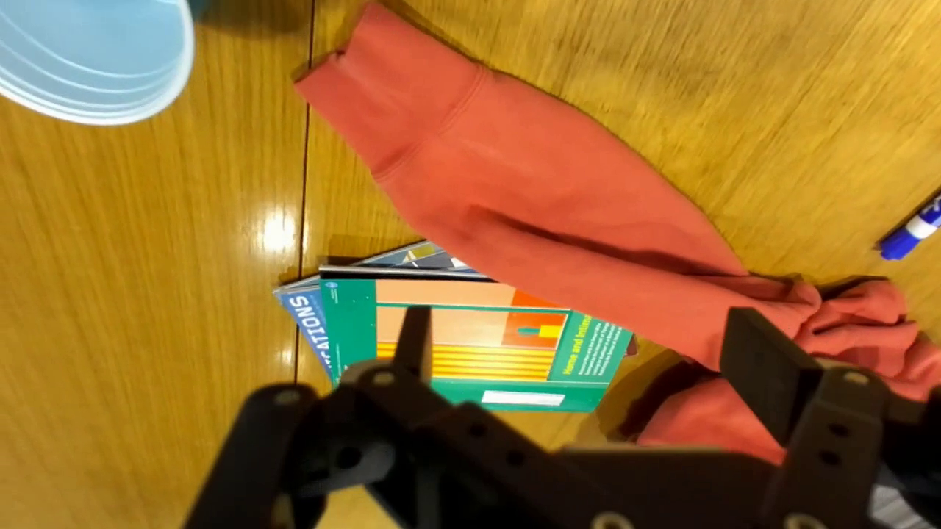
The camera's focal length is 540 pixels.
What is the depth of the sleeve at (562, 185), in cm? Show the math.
True size: about 13.4 cm
Edge pixels: (505, 281), (599, 124)
Size in pixels = sqrt((599 - 505)^2 + (281 - 124)^2) = 183 px
Depth = focal length * true size / size in pixels = 540 * 13.4 / 183 = 39.5 cm
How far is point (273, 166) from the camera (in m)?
0.373
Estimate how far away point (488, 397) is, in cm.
56.1
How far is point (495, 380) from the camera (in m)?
0.543
